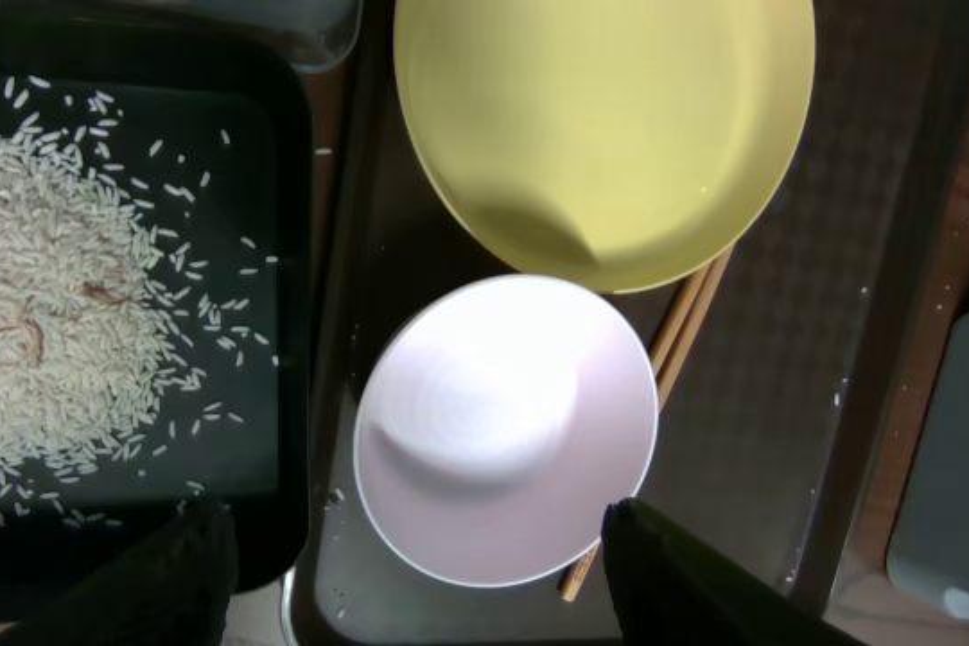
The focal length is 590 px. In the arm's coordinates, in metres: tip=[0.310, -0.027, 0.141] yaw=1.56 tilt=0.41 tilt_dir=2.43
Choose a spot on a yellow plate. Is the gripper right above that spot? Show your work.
Yellow plate: at (605, 113)
Going straight down, the gripper lands at: (316, 354)
Error right in the picture ≈ 0.124 m
Error up in the picture ≈ 0.100 m
Picture right, in the arm's axes = (cos(yaw), sin(yaw)) = (cos(1.56), sin(1.56)) = (0.011, 1.000)
Picture up, in the arm's axes = (-sin(yaw), cos(yaw)) = (-1.000, 0.011)
Move = error right × picture right + error up × picture up = 0.124 × (0.011, 1.000) + 0.100 × (-1.000, 0.011) = (-0.099, 0.125) m
Target = tip + move = (0.310, -0.027) + (-0.099, 0.125) = (0.211, 0.098) m
Distance to move = √((-0.099)² + 0.125²) = 0.159 m
Lined up (within 0.02 m)? 0.159 ≥ 0.02, so no
